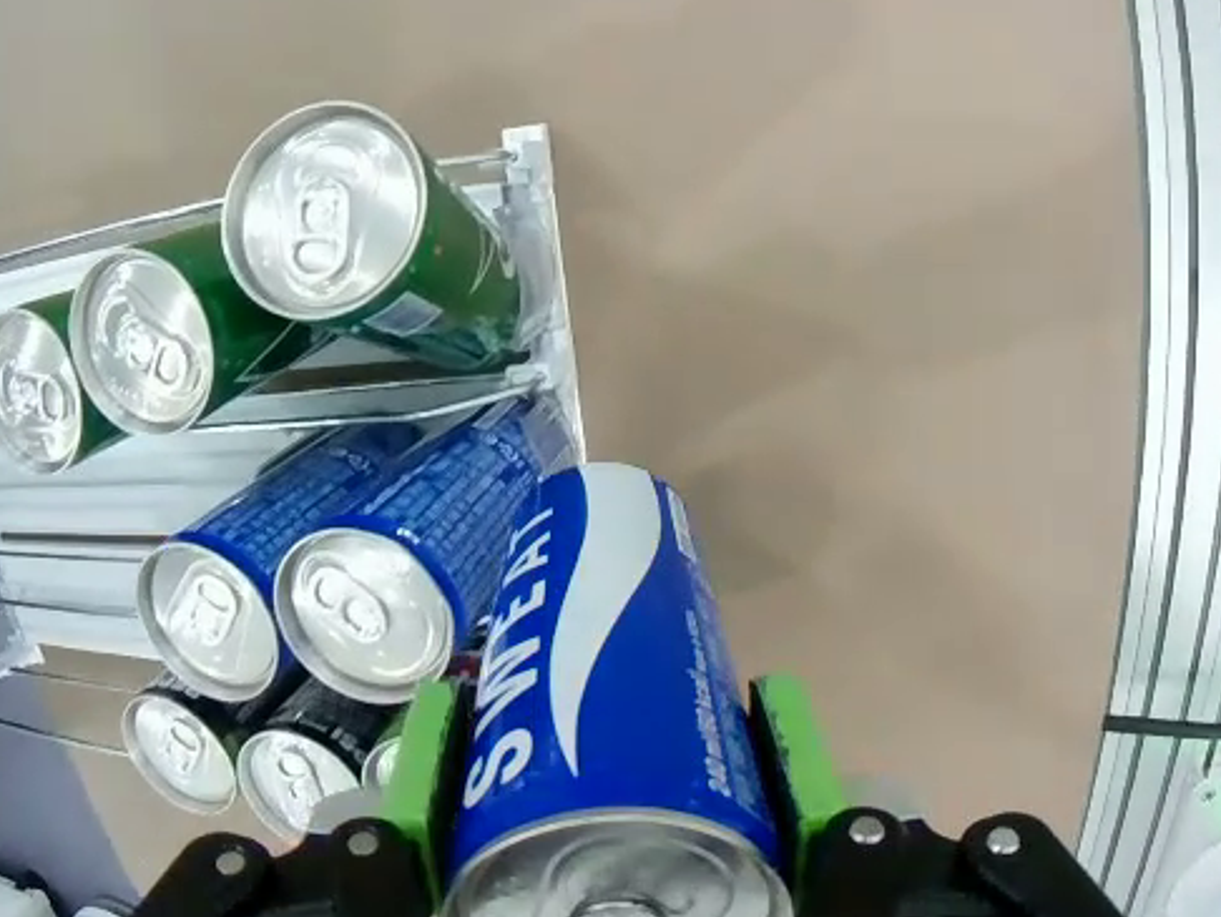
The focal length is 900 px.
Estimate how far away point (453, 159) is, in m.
0.326
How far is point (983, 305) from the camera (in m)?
0.312
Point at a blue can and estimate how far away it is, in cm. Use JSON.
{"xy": [606, 739], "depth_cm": 11.7}
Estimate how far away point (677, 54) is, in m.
0.304
